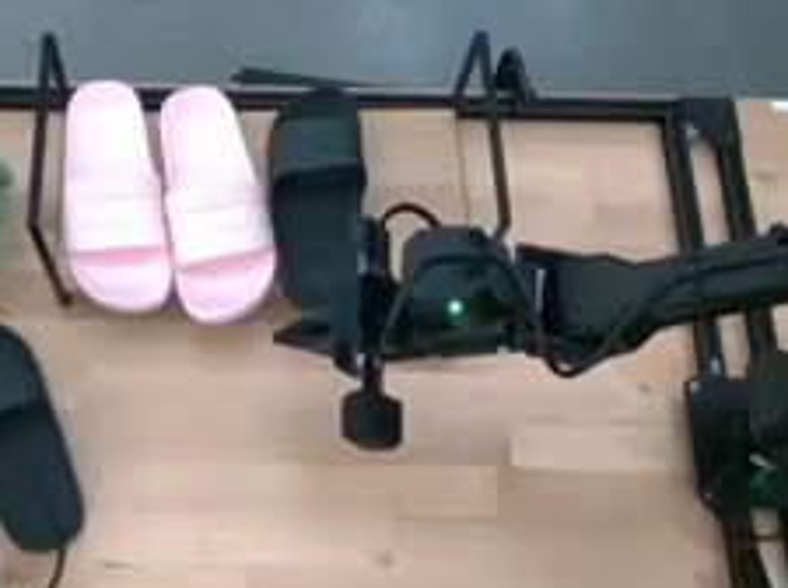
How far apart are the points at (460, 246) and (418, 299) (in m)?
0.088
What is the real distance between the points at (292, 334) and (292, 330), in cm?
0.5
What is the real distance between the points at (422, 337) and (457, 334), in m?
0.026
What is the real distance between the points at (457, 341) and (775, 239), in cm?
23.5
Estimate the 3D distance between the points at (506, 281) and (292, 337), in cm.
21.1
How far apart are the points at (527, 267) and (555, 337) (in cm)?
5.6
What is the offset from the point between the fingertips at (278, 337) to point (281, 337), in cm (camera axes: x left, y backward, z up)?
-0.3, 1.0, 0.0
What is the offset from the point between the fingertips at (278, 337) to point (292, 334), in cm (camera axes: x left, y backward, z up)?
-1.1, 1.1, 0.3
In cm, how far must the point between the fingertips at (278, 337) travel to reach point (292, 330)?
2.0
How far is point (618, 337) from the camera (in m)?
0.795
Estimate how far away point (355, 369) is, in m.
0.896
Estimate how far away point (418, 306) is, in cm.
86.4
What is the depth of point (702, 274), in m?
0.752
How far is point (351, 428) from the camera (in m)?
0.861
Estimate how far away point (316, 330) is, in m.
0.937
